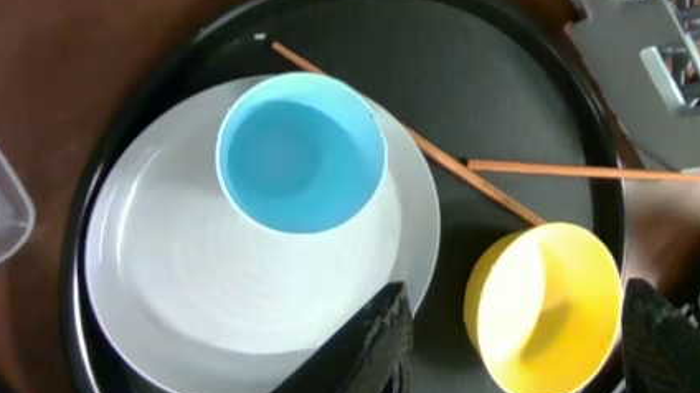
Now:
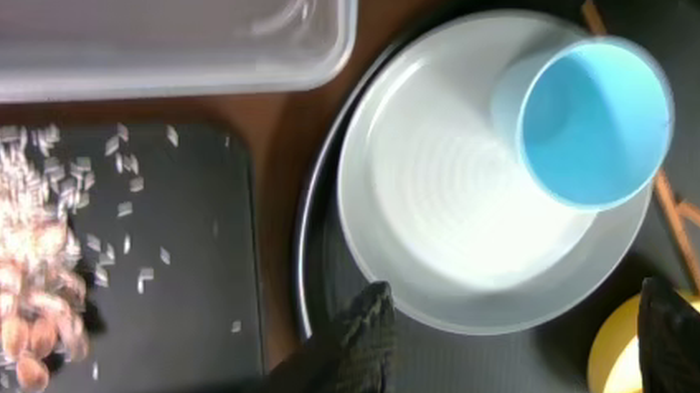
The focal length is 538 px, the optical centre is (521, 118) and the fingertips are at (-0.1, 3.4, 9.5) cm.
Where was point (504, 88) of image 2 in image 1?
[216, 165]
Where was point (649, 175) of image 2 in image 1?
[383, 167]
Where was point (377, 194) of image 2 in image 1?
[165, 319]
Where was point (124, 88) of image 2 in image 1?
out of view
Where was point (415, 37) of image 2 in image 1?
[110, 161]
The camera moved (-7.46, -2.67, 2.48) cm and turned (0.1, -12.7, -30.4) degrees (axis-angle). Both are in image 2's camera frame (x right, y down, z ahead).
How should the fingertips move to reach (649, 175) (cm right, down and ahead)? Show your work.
Match in image 1: (383, 167)
Lens distortion: small
With the camera's turn undone = (383, 167) rotated by (-0.1, 12.7, 30.4) degrees = (494, 123)
Shift in x = 494 − 649 = -155 px
Pixels from centre = 494 − 521 = -27 px
Depth = (focal length × move right − pixels from centre × move ahead) ÷ shift = (538 × (-7.46) − (-27) × 2.48) ÷ (-155) = (-4013.48 − (-66.96)) ÷ (-155) = -3946.52 ÷ (-155) = 25.5 cm
Right of the camera = (x − centre x) × depth ÷ focal length = (649 − 521) × 25.5 ÷ 538 = 6.1 cm
Down from the camera = (y − centre y) × depth ÷ focal length = (175 − 118) × 25.5 ÷ 538 = 2.7 cm
From the fingertips = (right, down, depth) − fingertips = (6.1, 2.7, 25.5) − (-0.1, 3.4, 9.5) = (6.2, -0.7, 16.0) cm
Between the fingers? no
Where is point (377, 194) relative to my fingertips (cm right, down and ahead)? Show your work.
Match in image 1: (165, 319)
Lens distortion: small
With the camera's turn undone = (165, 319) rotated by (-0.1, 12.7, 30.4) degrees = (268, 141)
Shift in x = 268 − 377 = -109 px
Pixels from centre = 268 − 521 = -253 px
Depth = (focal length × move right − pixels from centre × move ahead) ÷ shift = (538 × (-7.46) − (-253) × 2.48) ÷ (-109) = (-4013.48 − (-627.44)) ÷ (-109) = -3386.04 ÷ (-109) = 31.1 cm
Right of the camera = (x − centre x) × depth ÷ focal length = (377 − 521) × 31.1 ÷ 538 = -8.3 cm
Down from the camera = (y − centre y) × depth ÷ focal length = (194 − 118) × 31.1 ÷ 538 = 4.4 cm
From the fingertips = (right, down, depth) − fingertips = (-8.3, 4.4, 31.1) − (-0.1, 3.4, 9.5) = (-8.2, 1.0, 21.6) cm
Between the fingers? no
